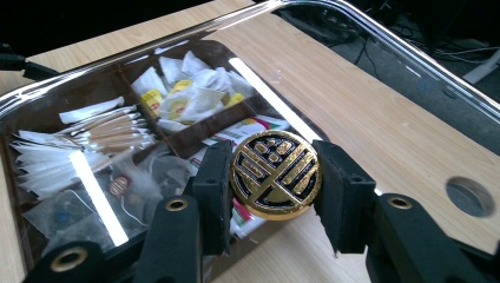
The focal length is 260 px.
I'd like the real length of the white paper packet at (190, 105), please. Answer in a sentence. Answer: In the real world, the longest dimension of the white paper packet at (190, 105) is about 6.6 centimeters.
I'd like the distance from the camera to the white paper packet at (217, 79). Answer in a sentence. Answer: The estimated depth of the white paper packet at (217, 79) from the camera is 31.1 centimeters.
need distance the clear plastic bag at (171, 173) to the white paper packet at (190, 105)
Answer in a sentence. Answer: As the crow flies, the clear plastic bag at (171, 173) to the white paper packet at (190, 105) is 9.6 centimeters.
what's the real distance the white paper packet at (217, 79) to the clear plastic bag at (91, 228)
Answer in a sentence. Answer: A straight line from the white paper packet at (217, 79) to the clear plastic bag at (91, 228) would be 20.0 centimeters long.
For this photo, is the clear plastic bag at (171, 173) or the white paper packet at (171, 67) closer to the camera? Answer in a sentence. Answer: Between the clear plastic bag at (171, 173) and the white paper packet at (171, 67), the one more in the foreground is the clear plastic bag.
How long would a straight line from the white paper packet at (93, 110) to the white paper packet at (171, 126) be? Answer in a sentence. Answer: From the white paper packet at (93, 110) to the white paper packet at (171, 126) it is 9.9 centimeters.
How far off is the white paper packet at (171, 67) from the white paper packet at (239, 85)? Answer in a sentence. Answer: Measured point to point, the white paper packet at (239, 85) and the white paper packet at (171, 67) are 9.2 centimeters apart.
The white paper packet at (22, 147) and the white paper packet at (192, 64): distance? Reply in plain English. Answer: Straight-line distance, the white paper packet at (22, 147) to the white paper packet at (192, 64): 20.2 centimeters.
